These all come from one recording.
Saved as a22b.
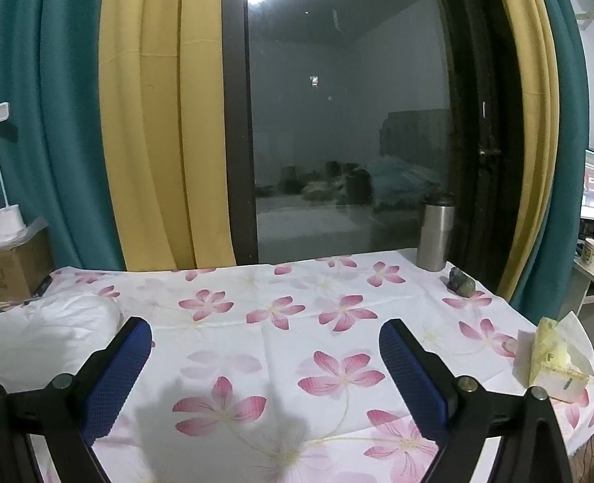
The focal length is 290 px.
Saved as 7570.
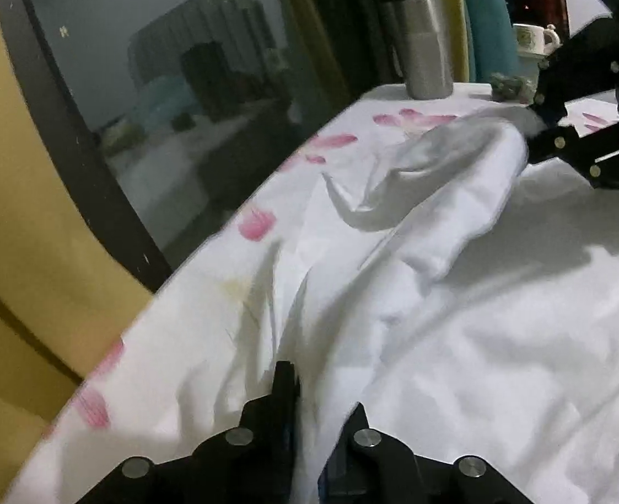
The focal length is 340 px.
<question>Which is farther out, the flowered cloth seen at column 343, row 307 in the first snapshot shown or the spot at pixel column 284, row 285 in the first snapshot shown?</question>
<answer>That would be the spot at pixel column 284, row 285 in the first snapshot shown.</answer>
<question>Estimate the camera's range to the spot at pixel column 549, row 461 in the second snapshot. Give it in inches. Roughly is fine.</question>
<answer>Roughly 4 inches.</answer>
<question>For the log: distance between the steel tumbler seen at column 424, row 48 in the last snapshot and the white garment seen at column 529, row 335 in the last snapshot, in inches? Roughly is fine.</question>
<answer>Around 15 inches, point to point.</answer>
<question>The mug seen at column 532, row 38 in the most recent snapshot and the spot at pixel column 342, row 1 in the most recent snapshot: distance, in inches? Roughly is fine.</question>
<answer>Just about 21 inches.</answer>
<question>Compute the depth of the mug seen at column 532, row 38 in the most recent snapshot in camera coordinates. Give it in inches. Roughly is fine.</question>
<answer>I'd say 26 inches.</answer>
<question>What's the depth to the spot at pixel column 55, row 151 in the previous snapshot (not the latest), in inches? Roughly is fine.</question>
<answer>I'd estimate 17 inches.</answer>
